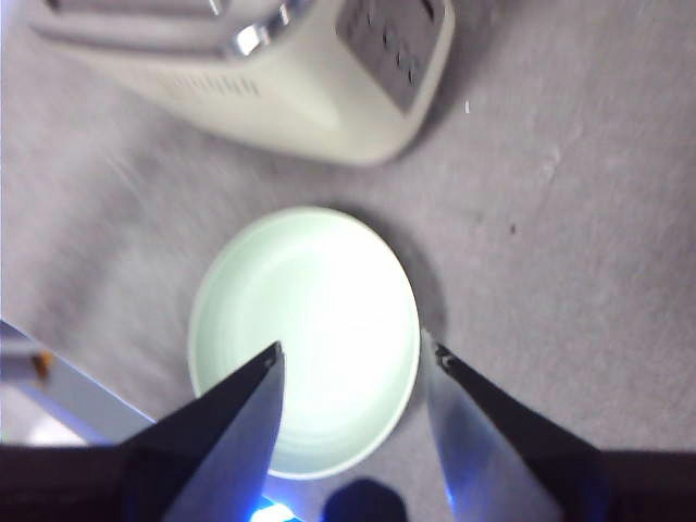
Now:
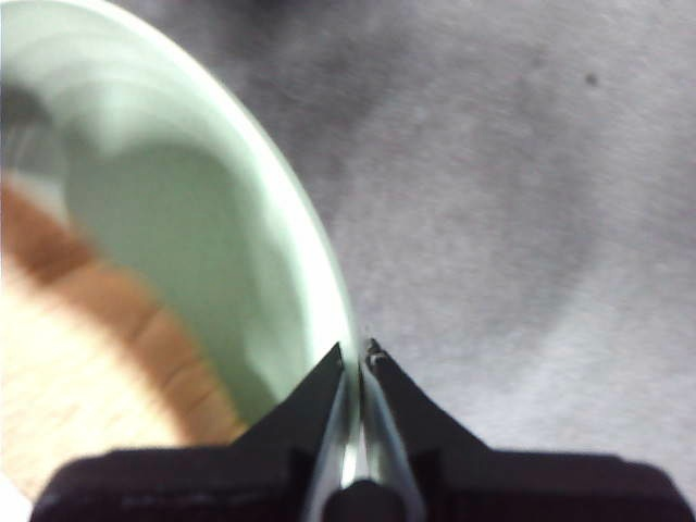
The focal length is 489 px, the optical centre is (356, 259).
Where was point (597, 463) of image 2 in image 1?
on the gripper
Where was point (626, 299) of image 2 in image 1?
[550, 369]
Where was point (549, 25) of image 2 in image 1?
[485, 199]
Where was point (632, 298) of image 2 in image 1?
[553, 368]
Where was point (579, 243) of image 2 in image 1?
[517, 332]
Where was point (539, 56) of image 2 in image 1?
[481, 216]
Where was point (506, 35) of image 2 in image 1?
[460, 204]
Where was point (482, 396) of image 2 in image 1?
hidden
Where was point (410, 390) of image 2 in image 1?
on the gripper
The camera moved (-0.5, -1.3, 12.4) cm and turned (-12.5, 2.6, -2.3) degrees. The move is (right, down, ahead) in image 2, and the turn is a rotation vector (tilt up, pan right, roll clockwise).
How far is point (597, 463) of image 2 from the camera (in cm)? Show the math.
Match in image 1: it moves with the camera, so can't triangulate
Depth ≈ 5.7 cm
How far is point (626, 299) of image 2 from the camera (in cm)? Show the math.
Match in image 1: (550, 369)
Lens distortion: small
With the camera's turn undone = (550, 369) rotated by (12.5, -2.6, 2.3) degrees = (518, 267)
Shift in x = 518 − 626 = -108 px
Pixels from centre = 518 − 356 = 162 px
Depth = (focal length × move right − pixels from centre × move ahead) ÷ shift = (489 × (-0.5) − 162 × 12.4) ÷ (-108) = (-244.5 − 2008.8) ÷ (-108) = -2253.3 ÷ (-108) = 20.9 cm
